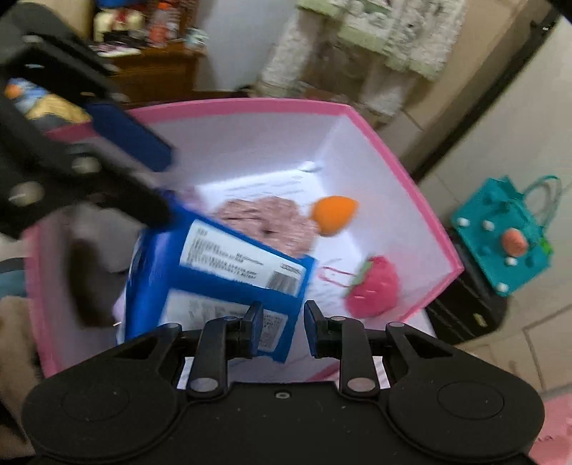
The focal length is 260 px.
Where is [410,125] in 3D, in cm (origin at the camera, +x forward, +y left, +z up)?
(94.5, -54.4, 51.5)

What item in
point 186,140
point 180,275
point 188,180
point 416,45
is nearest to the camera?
point 180,275

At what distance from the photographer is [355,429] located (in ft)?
0.142

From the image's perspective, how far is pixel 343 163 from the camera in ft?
0.954

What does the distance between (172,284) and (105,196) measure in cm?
5.5

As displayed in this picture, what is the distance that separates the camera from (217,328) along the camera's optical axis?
0.089m

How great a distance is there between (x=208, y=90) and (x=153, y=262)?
4.891 feet

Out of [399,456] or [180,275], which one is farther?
[180,275]

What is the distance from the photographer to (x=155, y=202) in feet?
0.326

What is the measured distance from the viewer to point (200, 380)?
0.059 m

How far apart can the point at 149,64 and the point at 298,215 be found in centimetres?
87.0

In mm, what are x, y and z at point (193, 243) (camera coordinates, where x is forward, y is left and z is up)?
(125, 43, 2)

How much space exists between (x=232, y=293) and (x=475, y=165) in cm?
91.1

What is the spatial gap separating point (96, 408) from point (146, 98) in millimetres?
1085

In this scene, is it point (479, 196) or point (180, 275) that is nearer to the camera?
point (180, 275)

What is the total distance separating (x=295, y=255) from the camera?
0.774ft

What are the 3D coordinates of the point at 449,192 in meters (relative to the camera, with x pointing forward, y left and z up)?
(0.802, -0.600, 0.197)

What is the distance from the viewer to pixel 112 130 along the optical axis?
0.100 meters

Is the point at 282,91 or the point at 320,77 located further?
the point at 320,77

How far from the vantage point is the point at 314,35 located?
0.612 metres

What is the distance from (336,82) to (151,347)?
53.57 inches

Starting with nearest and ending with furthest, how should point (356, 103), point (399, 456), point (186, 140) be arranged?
point (399, 456) → point (186, 140) → point (356, 103)

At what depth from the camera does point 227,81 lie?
1.247 metres
